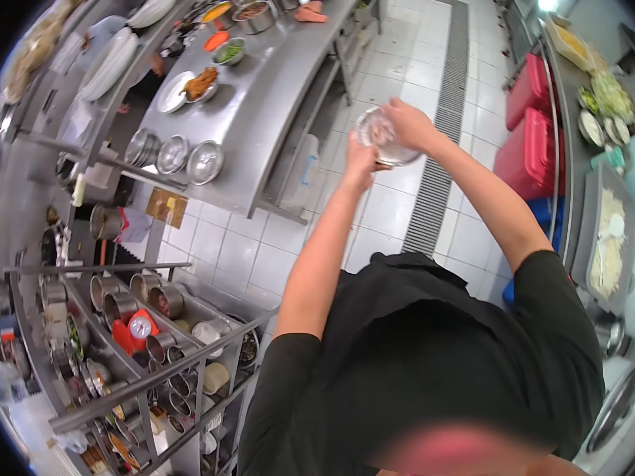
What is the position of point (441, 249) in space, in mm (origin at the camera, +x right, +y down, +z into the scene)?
(793, 73, 1421)

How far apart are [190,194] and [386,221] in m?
1.15

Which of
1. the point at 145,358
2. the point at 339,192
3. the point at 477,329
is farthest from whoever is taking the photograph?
the point at 145,358

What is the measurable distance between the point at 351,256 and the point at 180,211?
1.50 metres

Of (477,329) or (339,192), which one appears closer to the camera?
(477,329)

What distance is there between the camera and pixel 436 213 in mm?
1444

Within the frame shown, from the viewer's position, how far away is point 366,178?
0.45 metres

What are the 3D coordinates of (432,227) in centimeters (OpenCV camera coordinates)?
(73.8, -7.3, 145.5)

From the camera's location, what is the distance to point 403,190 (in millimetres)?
1490

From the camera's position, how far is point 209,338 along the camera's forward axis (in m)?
1.11

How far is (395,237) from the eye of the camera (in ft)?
4.93

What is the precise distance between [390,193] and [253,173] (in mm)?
987

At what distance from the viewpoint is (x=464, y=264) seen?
1.35 metres

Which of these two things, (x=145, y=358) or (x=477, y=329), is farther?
(x=145, y=358)

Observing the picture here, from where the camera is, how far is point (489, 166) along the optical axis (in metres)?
1.33

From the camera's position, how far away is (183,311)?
1187mm

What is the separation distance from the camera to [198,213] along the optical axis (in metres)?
1.86

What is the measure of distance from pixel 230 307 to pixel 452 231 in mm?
1519

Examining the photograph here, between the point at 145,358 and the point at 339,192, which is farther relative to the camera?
the point at 145,358

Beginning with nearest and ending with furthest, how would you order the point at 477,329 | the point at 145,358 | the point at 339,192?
the point at 477,329 → the point at 339,192 → the point at 145,358

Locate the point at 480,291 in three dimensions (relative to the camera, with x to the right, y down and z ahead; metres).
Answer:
(0.992, 0.325, 1.230)

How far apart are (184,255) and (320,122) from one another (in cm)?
148.5

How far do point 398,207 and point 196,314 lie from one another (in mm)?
1360
